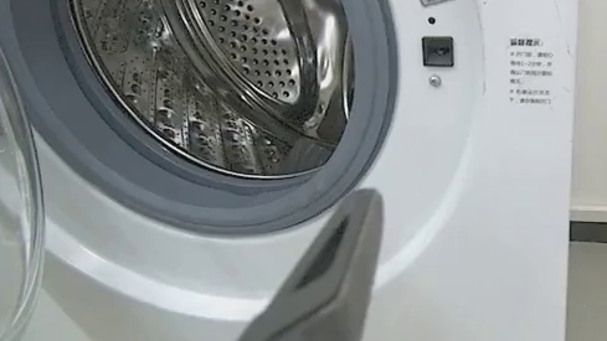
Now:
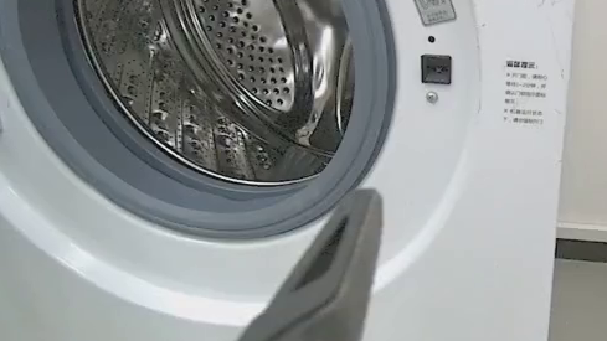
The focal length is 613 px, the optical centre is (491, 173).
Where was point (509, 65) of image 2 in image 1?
[513, 43]
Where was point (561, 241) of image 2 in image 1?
[575, 223]
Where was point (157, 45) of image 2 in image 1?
[159, 42]
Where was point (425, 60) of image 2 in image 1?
[426, 42]
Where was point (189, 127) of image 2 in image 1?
[195, 123]
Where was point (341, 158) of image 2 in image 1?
[346, 147]
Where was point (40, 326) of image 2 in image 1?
[55, 329]
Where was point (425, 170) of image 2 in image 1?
[432, 156]
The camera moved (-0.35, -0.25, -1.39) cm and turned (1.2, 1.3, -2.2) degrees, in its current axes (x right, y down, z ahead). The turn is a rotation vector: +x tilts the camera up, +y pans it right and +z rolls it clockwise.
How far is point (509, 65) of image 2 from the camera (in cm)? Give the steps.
In image 1: (513, 43)
Lens distortion: small
With the camera's turn undone = (513, 43) rotated by (-1.2, -1.3, 2.2) degrees = (504, 57)
Parallax in y = 57 - 65 = -8 px, too small to triangulate
Depth: about 42.6 cm
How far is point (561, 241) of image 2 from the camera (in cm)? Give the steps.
In image 1: (575, 223)
Lens distortion: small
With the camera's turn undone = (575, 223) rotated by (-1.2, -1.3, 2.2) degrees = (559, 239)
Parallax in x = 559 - 561 = -2 px, too small to triangulate
Depth: about 106.2 cm
